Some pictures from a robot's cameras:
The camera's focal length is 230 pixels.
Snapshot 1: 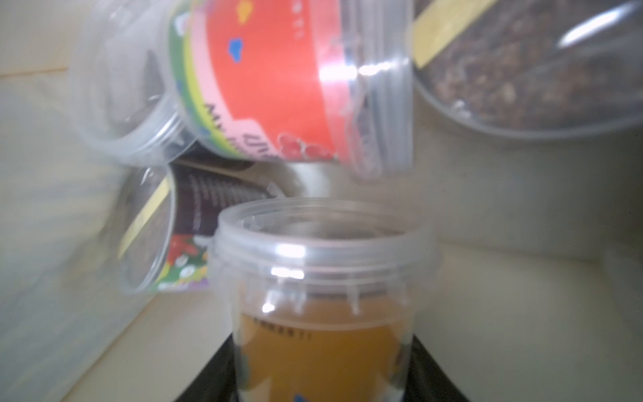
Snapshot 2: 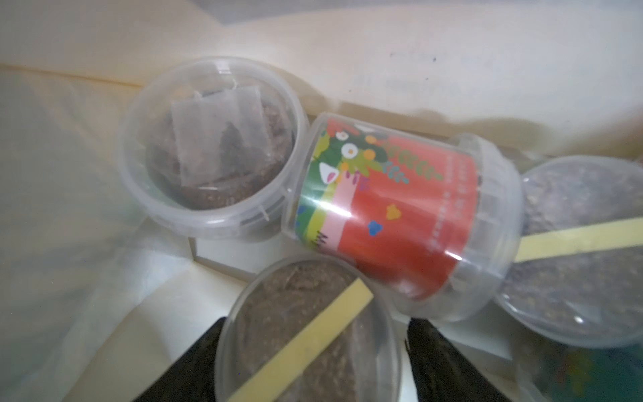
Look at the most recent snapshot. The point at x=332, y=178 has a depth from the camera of 8 cm.
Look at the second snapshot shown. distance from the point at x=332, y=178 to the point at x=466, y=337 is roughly 12 cm
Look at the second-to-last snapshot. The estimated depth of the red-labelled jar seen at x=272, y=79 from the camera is 5 cm.
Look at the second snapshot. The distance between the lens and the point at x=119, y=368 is 15 cm.
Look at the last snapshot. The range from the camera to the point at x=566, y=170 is 8 cm.
